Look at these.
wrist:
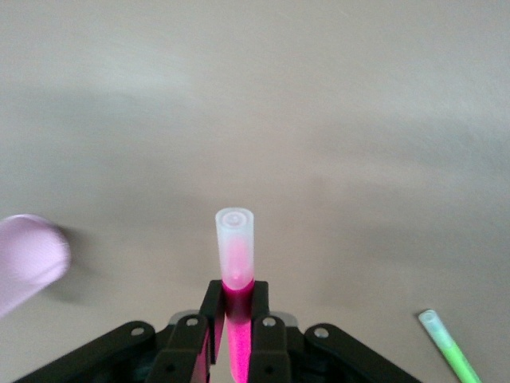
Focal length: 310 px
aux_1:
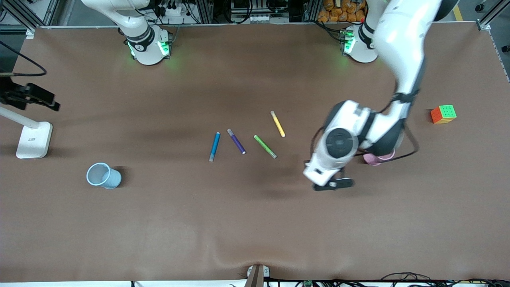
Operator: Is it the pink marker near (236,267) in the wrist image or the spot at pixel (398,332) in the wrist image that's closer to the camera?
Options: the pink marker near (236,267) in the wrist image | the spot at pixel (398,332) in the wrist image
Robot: the pink marker near (236,267) in the wrist image
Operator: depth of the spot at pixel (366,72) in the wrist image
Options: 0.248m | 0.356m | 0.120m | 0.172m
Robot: 0.248m
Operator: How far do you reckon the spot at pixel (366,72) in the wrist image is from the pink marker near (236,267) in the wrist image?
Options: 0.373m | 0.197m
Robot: 0.197m
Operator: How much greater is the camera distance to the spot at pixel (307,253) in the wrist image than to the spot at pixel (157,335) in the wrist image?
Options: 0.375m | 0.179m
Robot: 0.179m
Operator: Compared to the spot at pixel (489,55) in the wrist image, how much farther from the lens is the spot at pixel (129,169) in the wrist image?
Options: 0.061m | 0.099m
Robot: 0.061m
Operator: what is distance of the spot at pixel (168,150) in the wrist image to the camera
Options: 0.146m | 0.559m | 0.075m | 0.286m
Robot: 0.286m
